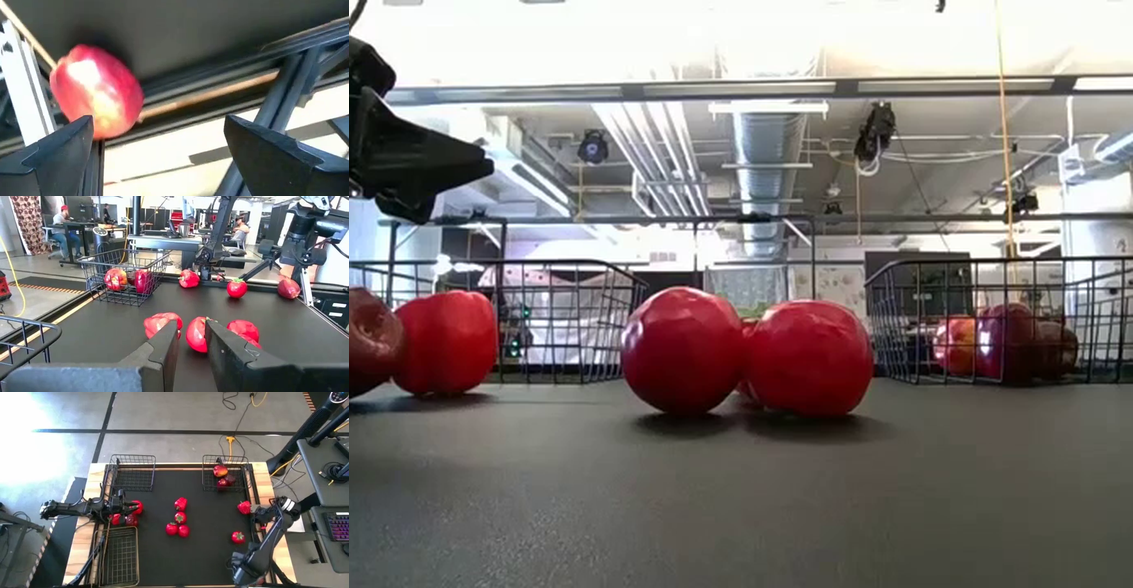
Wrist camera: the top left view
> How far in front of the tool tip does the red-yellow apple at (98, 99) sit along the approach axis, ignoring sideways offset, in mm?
35
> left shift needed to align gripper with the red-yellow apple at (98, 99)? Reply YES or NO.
YES
